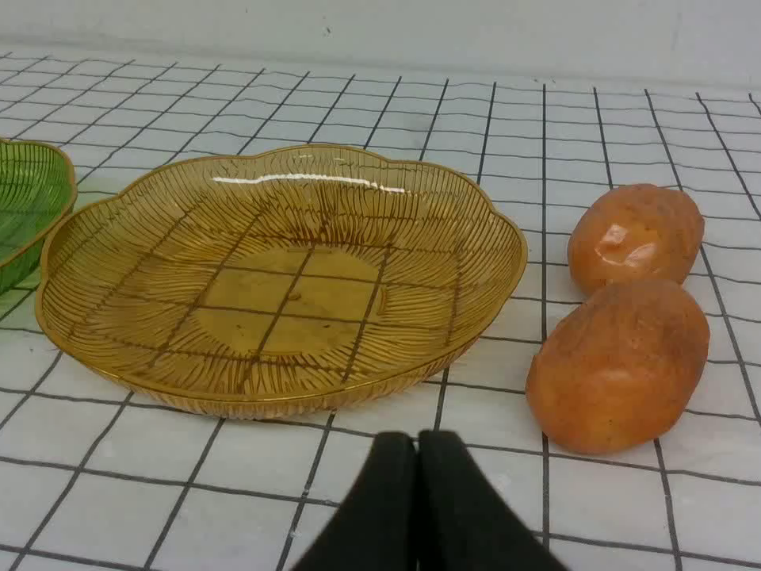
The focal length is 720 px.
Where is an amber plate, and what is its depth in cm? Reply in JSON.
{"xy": [109, 238], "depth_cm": 43.3}
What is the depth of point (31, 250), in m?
0.400
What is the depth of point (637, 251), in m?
0.374
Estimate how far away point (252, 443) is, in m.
0.323
